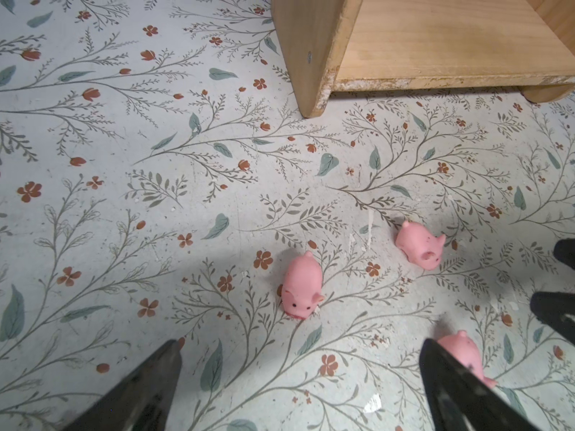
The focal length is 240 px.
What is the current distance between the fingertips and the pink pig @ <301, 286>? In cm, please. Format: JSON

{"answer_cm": 9.4}

